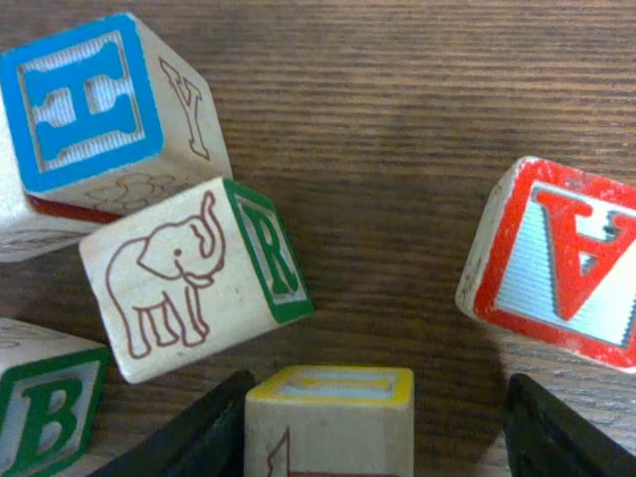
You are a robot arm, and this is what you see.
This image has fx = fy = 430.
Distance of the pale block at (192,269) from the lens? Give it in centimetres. 8.3
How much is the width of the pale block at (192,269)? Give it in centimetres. 4.1
